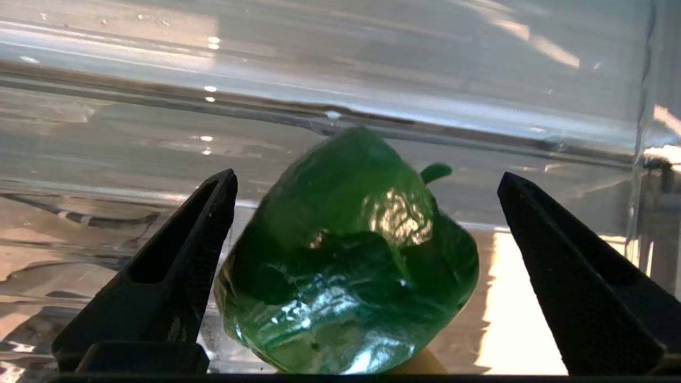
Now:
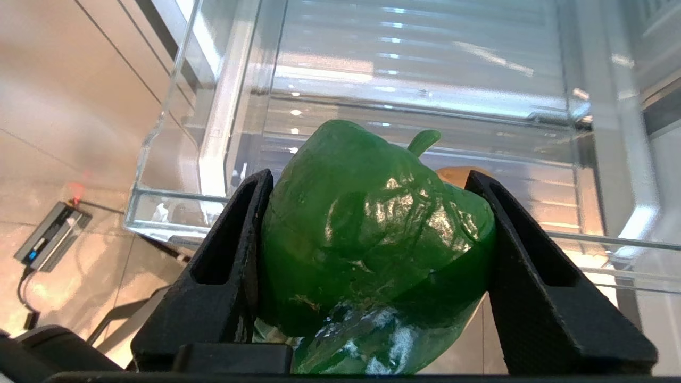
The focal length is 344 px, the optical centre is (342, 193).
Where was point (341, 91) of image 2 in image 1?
[143, 79]
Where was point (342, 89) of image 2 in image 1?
[144, 75]
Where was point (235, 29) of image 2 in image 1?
out of view
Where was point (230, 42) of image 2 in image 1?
out of view
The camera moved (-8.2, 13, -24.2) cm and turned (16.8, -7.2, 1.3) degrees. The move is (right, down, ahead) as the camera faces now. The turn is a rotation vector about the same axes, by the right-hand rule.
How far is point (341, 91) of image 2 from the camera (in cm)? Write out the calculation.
In image 1: (143, 79)
Lens distortion: small
Corrected for the turn = (143, 79) rotated by (-16.8, 7.2, -1.3) degrees = (204, 191)
Shift in x = 204 - 341 = -137 px
Pixels from centre = 204 - 342 = -138 px
Depth = (focal length · move right - pixels from centre · move ahead) / shift = (344 · (-8.2) - (-138) · (-24.2)) / (-137) = (-2820.8 - 3339.6) / (-137) = -6160.4 / (-137) = 45.0 cm
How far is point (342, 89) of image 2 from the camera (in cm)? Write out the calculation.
In image 1: (144, 75)
Lens distortion: small
Corrected for the turn = (144, 75) rotated by (-16.8, 7.2, -1.3) degrees = (205, 187)
Shift in x = 205 - 342 = -137 px
Pixels from centre = 205 - 342 = -137 px
Depth = (focal length · move right - pixels from centre · move ahead) / shift = (344 · (-8.2) - (-137) · (-24.2)) / (-137) = (-2820.8 - 3315.4) / (-137) = -6136.2 / (-137) = 44.8 cm
